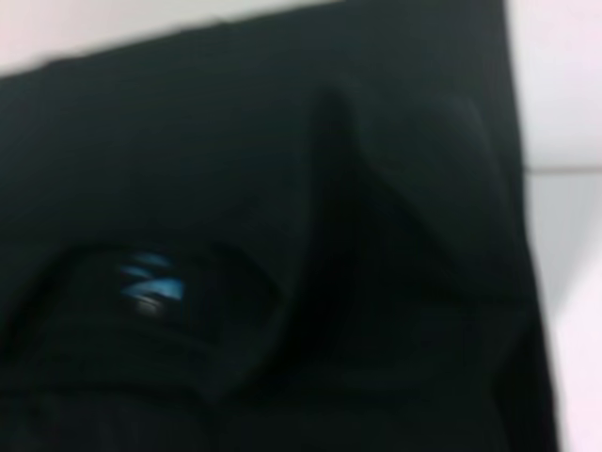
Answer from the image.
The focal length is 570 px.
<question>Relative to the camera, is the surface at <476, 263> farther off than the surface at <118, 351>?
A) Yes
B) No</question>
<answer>B</answer>
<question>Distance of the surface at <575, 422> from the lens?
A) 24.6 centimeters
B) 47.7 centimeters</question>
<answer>A</answer>
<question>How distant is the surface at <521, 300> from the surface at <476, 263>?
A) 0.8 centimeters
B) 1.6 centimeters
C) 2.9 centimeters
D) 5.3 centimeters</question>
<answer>C</answer>
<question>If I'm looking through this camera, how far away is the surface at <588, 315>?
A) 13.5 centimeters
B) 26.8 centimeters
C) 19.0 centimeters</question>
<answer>B</answer>
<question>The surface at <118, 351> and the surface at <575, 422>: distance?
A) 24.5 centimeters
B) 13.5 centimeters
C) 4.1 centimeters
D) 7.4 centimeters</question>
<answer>A</answer>
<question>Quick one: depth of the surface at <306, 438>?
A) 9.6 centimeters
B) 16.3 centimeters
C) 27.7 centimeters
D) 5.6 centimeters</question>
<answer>C</answer>
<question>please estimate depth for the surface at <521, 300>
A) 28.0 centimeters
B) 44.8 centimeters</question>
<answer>A</answer>
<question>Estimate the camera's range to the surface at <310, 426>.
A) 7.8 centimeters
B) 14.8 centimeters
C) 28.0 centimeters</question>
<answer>C</answer>
